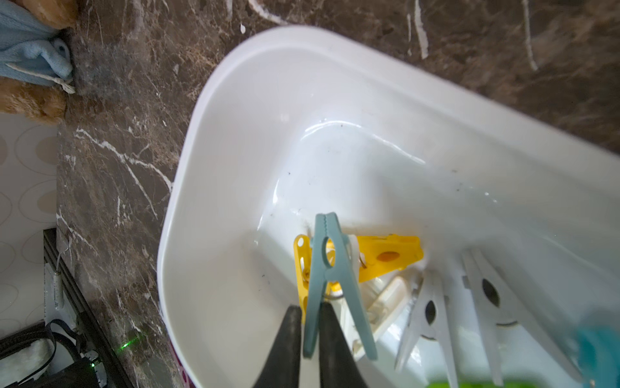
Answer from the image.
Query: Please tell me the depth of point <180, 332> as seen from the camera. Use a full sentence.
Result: From where the picture was taken, point <180, 332> is about 12.3 centimeters away.
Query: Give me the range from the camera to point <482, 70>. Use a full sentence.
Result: Point <482, 70> sits 9.6 centimeters from the camera.
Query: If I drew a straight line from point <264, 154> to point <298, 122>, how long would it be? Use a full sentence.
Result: As the crow flies, point <264, 154> to point <298, 122> is 2.7 centimeters.
